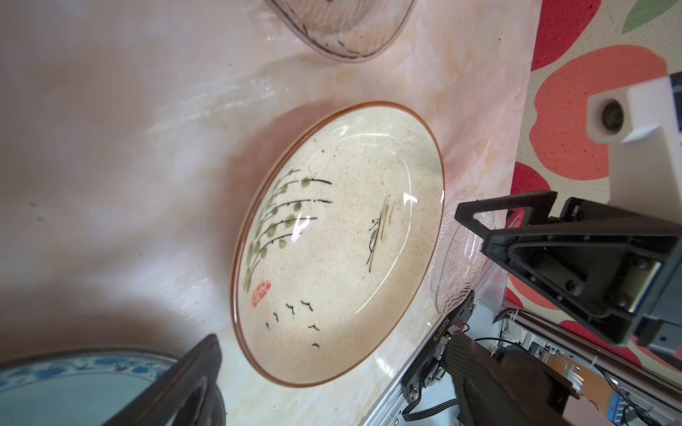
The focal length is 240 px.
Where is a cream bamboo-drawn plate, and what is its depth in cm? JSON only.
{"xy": [342, 222], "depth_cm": 17.8}
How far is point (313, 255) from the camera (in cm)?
16.9
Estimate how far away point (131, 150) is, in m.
0.095
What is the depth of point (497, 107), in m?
0.300
